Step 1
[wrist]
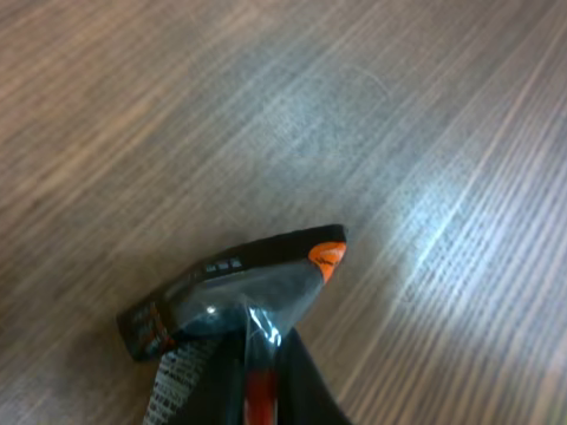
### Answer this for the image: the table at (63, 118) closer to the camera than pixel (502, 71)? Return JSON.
{"estimate": true}

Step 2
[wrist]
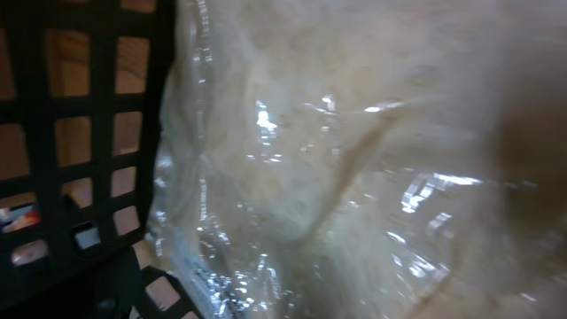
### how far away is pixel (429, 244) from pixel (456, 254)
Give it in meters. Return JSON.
{"estimate_m": 0.008}

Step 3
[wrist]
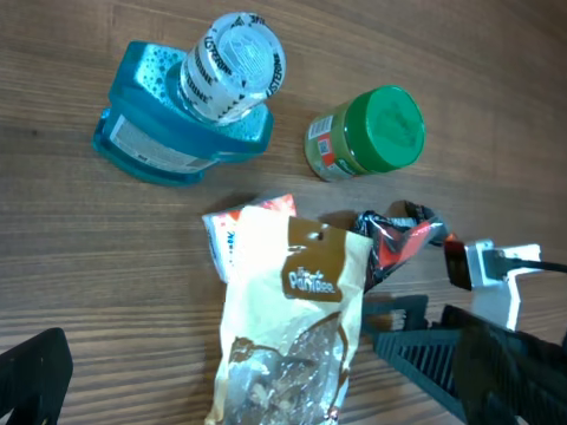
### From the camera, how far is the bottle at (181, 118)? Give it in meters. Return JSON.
{"estimate_m": 0.157}

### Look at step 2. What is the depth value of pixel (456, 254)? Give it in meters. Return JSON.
{"estimate_m": 0.086}

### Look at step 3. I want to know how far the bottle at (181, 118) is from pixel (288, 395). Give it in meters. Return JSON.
{"estimate_m": 0.241}

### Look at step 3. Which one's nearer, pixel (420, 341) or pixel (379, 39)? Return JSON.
{"estimate": "pixel (420, 341)"}

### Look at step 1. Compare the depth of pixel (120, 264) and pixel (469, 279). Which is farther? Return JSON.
{"estimate": "pixel (469, 279)"}

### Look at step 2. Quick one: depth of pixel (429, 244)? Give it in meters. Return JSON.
{"estimate_m": 0.090}

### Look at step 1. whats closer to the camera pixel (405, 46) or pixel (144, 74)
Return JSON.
{"estimate": "pixel (144, 74)"}

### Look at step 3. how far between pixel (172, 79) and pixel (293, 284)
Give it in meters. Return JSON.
{"estimate_m": 0.196}

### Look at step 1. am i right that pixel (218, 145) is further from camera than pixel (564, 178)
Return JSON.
{"estimate": false}

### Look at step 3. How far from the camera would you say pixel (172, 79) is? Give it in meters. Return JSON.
{"estimate_m": 0.154}

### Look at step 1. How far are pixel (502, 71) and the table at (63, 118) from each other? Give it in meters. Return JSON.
{"estimate_m": 0.227}

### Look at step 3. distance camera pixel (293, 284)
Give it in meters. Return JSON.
{"estimate_m": 0.306}

